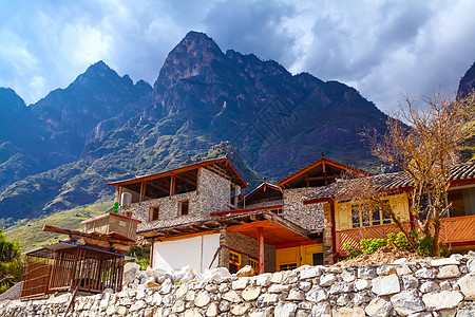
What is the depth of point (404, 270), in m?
7.090
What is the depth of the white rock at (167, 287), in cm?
1018.8
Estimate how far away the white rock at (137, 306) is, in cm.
1052.3
